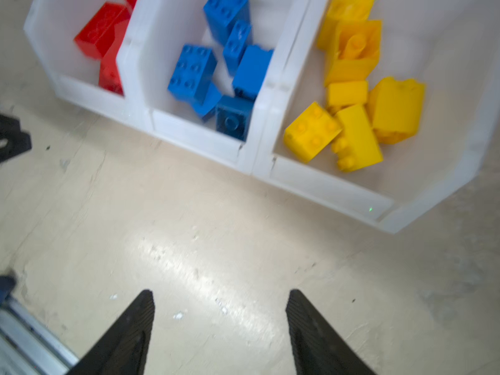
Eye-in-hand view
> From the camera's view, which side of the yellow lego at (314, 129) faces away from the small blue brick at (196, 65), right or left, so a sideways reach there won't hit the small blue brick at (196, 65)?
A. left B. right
B
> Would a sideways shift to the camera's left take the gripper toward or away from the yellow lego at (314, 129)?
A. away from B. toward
A
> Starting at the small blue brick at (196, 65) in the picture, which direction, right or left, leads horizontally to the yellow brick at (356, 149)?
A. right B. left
A
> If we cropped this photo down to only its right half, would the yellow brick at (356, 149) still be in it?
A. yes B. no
A
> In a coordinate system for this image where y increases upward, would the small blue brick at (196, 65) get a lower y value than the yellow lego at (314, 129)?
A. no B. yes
A
